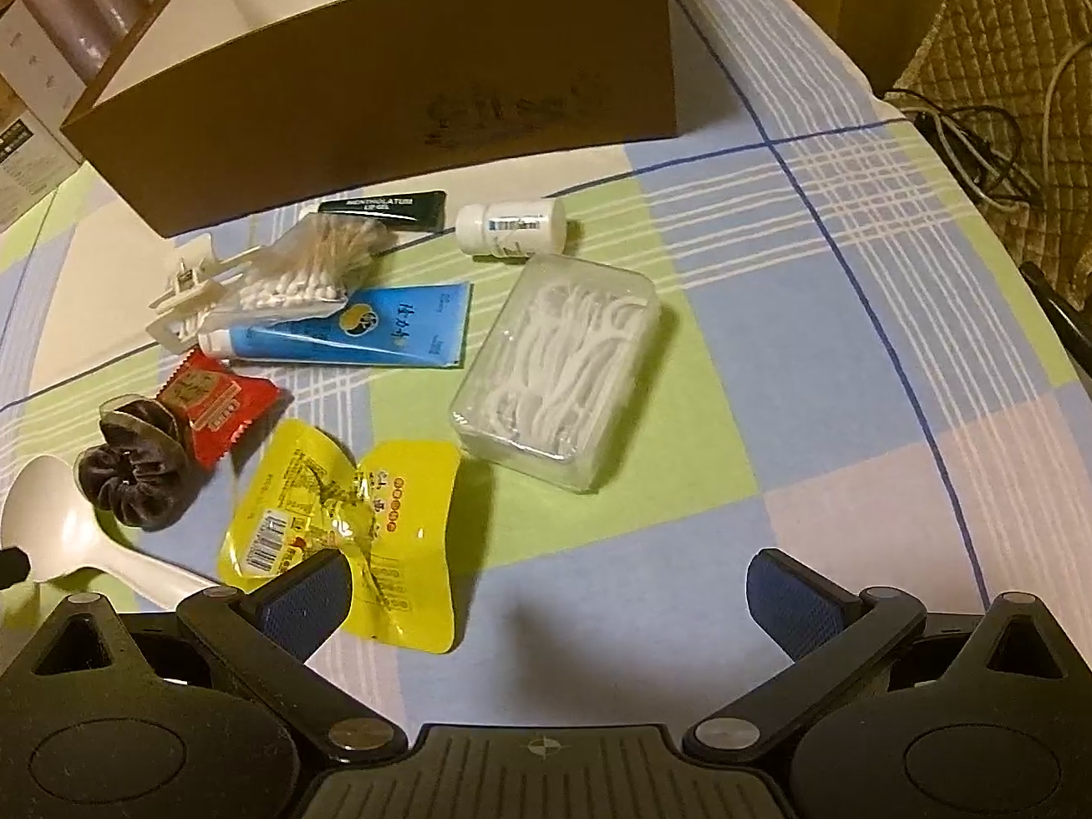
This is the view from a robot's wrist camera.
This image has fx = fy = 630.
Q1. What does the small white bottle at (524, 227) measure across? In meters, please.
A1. 0.025 m

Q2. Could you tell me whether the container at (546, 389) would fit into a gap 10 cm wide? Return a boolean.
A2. true

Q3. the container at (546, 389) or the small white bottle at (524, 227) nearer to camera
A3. the container

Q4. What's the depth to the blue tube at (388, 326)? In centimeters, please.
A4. 27.9 cm

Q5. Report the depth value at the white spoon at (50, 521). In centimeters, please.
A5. 28.1 cm

